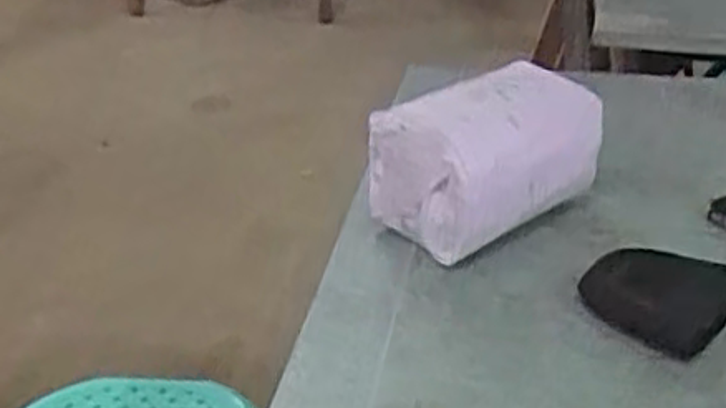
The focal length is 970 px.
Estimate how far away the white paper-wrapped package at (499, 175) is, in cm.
82.0
